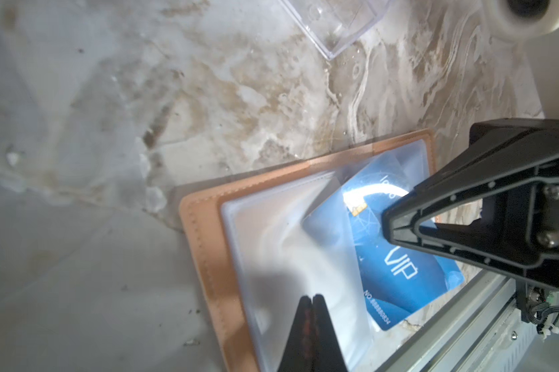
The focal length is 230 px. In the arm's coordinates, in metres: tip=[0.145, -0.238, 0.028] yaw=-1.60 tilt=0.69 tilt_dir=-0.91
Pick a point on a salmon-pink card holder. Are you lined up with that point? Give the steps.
Salmon-pink card holder: at (202, 245)
Going straight down, the gripper lands at: (289, 293)
Error right in the image ≈ -0.037 m
Error up in the image ≈ 0.027 m
Image right, in the arm's axes = (cos(yaw), sin(yaw)) = (cos(-1.60), sin(-1.60)) = (-0.029, -1.000)
Image up, in the arm's axes = (-sin(yaw), cos(yaw)) = (1.000, -0.029)
Move = error right · image right + error up · image up = -0.037 · (-0.029, -1.000) + 0.027 · (1.000, -0.029) = (0.028, 0.036) m
New position = tip + move = (0.145, -0.238) + (0.028, 0.036) = (0.173, -0.202) m
Distance to move = √(0.028² + 0.036²) = 0.046 m
Lined up (within 0.02 m)? 0.046 ≥ 0.02, so no
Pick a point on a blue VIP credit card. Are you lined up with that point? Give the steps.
Blue VIP credit card: at (393, 277)
Going straight down, the gripper lands at: (289, 293)
Error right in the image ≈ 0.055 m
Error up in the image ≈ 0.001 m
Image right, in the arm's axes = (cos(yaw), sin(yaw)) = (cos(-1.60), sin(-1.60)) = (-0.029, -1.000)
Image up, in the arm's axes = (-sin(yaw), cos(yaw)) = (1.000, -0.029)
Move = error right · image right + error up · image up = 0.055 · (-0.029, -1.000) + 0.001 · (1.000, -0.029) = (-0.001, -0.055) m
New position = tip + move = (0.145, -0.238) + (-0.001, -0.055) = (0.144, -0.293) m
Distance to move = √((-0.001)² + (-0.055)²) = 0.055 m
Lined up (within 0.02 m)? 0.055 ≥ 0.02, so no
